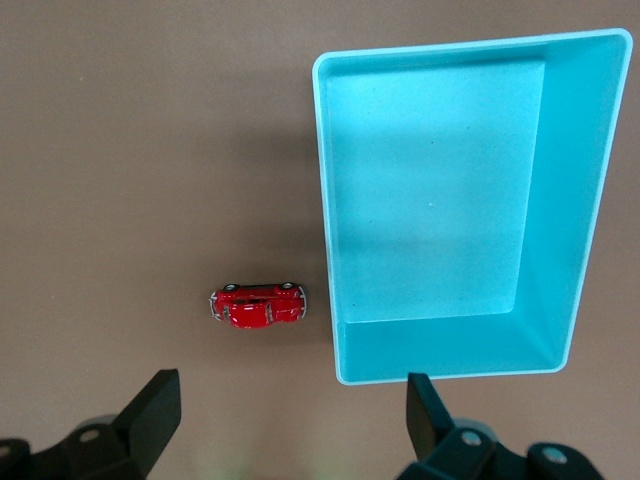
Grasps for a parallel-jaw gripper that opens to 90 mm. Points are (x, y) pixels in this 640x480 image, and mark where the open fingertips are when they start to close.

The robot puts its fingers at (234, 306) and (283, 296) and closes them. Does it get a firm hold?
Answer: No

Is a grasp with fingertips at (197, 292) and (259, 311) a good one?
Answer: No

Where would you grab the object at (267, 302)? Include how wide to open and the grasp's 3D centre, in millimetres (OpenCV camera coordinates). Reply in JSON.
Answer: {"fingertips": [[255, 270], [262, 330]], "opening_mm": 85, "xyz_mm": [-78, 74, 476]}

